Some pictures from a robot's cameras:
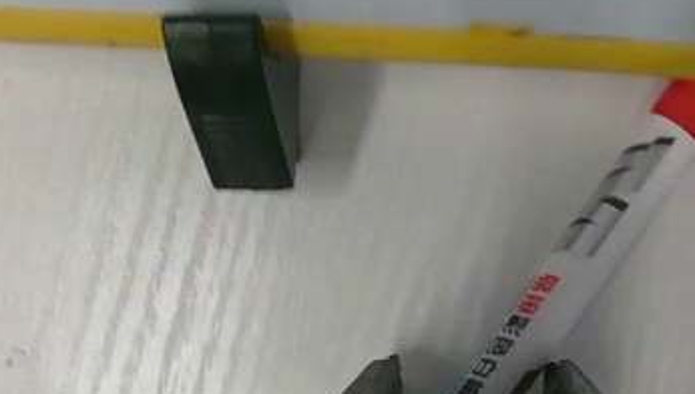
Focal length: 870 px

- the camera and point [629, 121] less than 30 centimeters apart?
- Yes
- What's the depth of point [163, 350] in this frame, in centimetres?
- 15.8 centimeters
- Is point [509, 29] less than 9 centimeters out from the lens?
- No
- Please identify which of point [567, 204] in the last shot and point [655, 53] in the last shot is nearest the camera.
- Point [655, 53] in the last shot
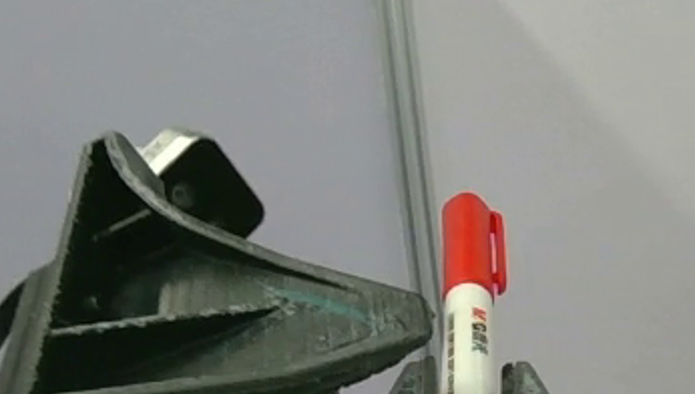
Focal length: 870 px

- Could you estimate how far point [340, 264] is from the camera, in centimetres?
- 94.0 centimeters
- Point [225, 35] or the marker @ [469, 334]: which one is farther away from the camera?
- Point [225, 35]
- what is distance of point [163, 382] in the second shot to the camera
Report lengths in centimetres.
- 17.6 centimeters
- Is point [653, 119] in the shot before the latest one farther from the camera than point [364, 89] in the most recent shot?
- No
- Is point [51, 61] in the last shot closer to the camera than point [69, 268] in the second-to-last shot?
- No
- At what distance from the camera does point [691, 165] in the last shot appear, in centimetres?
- 76.0 centimeters
